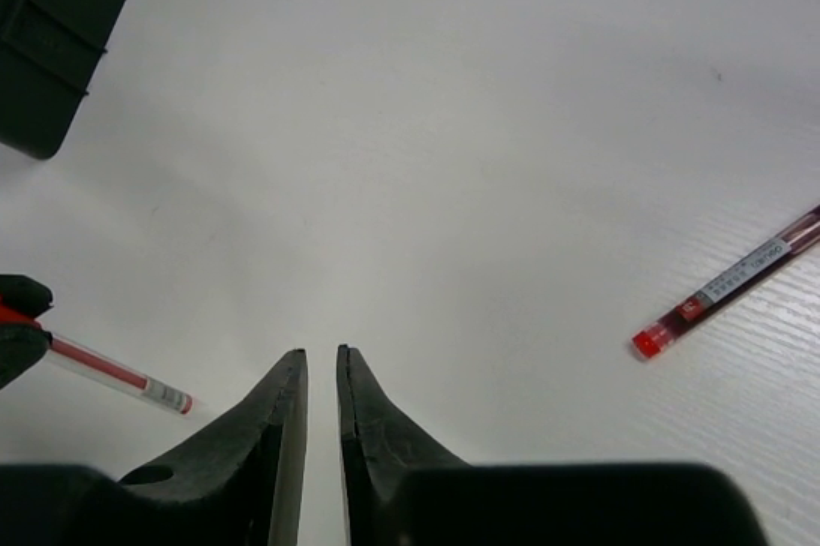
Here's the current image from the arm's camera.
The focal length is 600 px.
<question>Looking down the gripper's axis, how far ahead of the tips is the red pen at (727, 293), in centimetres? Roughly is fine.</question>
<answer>5</answer>
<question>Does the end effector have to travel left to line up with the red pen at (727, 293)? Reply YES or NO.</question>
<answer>NO.</answer>
